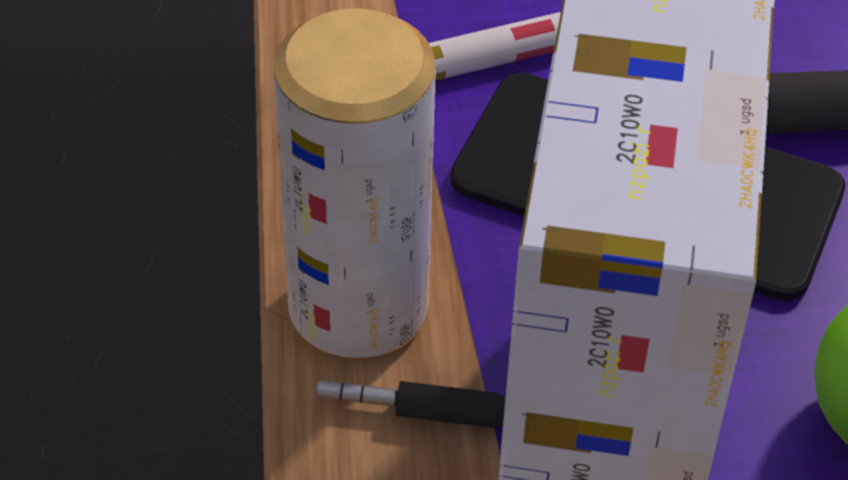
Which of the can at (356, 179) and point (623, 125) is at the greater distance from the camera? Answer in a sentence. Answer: Checking the can at (356, 179) against point (623, 125), the farther from the camera turns out to be the can at (356, 179).
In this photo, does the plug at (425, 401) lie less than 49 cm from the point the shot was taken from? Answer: nope
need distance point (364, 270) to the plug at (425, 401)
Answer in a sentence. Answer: The real-world distance between point (364, 270) and the plug at (425, 401) is approximately 5.5 cm.
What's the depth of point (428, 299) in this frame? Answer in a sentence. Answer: In this image, the depth of point (428, 299) is roughly 71.0 cm.
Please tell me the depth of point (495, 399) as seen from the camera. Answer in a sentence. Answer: From where the picture was taken, point (495, 399) is about 66.4 cm away.
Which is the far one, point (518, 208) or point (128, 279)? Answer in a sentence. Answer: Of point (518, 208) and point (128, 279), the one farther from the camera is point (128, 279).
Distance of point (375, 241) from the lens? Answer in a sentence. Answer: The camera is separated from point (375, 241) by 63.7 cm.
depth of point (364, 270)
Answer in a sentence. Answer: The camera is separated from point (364, 270) by 64.7 cm.
